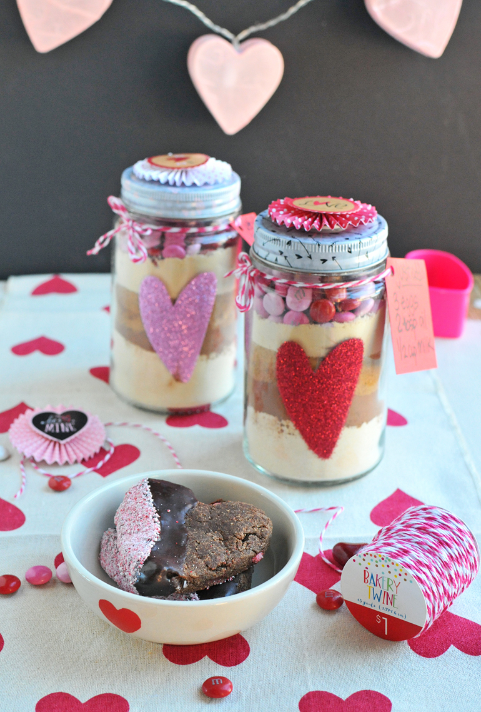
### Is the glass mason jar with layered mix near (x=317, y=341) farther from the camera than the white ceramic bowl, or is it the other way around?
The glass mason jar with layered mix.

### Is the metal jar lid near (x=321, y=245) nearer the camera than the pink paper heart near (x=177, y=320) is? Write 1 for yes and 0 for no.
1

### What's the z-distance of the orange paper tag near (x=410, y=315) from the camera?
58.6 centimeters.

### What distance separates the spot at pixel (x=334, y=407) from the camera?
57.1 centimeters.

